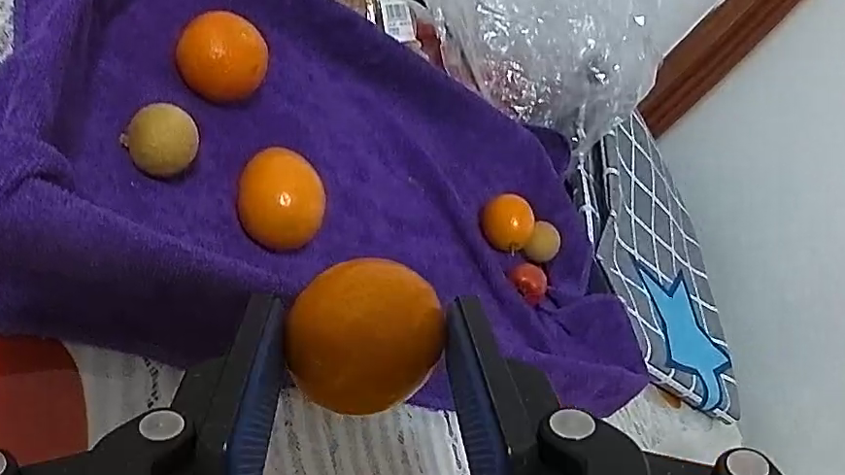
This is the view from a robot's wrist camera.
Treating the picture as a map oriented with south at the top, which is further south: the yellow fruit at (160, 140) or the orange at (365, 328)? the yellow fruit
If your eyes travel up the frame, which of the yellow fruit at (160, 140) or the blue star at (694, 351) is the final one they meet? the yellow fruit
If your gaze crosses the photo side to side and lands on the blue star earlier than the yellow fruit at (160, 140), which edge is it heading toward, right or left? left
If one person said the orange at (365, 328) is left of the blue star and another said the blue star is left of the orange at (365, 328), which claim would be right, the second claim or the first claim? the first claim
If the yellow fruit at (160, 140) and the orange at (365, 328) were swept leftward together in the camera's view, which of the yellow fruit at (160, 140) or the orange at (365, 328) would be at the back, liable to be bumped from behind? the orange
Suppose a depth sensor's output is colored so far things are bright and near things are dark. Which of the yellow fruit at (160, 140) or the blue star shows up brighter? the blue star
